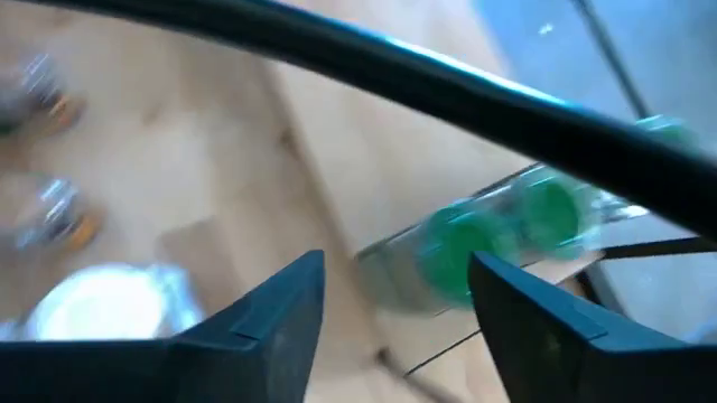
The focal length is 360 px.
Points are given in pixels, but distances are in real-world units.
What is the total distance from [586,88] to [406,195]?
1.608 m

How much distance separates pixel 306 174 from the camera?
0.297 m

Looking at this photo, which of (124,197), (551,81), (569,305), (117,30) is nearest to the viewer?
(569,305)

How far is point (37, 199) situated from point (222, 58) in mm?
168

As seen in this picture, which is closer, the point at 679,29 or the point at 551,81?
the point at 551,81

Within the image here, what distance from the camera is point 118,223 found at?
9.97 inches

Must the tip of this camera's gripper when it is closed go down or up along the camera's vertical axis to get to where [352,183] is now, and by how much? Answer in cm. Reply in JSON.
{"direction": "up", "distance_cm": 3.3}

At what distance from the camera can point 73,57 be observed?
0.892 feet

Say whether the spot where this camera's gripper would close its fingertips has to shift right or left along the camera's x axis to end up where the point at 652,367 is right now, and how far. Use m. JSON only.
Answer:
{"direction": "right", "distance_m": 0.026}

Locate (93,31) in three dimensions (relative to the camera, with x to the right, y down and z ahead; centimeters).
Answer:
(-21.0, -13.4, 28.0)

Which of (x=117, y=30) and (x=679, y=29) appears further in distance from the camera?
(x=679, y=29)

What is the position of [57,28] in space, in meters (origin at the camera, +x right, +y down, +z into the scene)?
(-0.233, -0.133, 0.274)

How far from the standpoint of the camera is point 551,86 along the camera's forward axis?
1.462 metres

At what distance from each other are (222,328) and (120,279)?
5.09 inches

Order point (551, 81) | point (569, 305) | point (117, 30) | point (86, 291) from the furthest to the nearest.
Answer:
point (551, 81) > point (117, 30) > point (86, 291) > point (569, 305)

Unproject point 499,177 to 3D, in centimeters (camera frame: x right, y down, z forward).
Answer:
(10.9, -2.1, 29.0)

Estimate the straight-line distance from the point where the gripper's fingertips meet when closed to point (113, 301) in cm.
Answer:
12.7

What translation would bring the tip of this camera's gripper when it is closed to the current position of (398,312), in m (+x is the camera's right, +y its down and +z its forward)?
(0.013, 0.054, 0.132)

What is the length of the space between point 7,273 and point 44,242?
2.6 cm

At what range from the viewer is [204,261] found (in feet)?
0.860

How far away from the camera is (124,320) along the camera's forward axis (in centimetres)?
15.1

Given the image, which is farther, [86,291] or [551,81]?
[551,81]

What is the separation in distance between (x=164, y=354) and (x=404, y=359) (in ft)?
0.744

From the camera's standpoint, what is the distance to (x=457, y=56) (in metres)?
0.311

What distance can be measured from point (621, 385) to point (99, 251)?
29.2cm

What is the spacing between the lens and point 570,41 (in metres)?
1.544

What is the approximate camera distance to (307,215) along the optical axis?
290mm
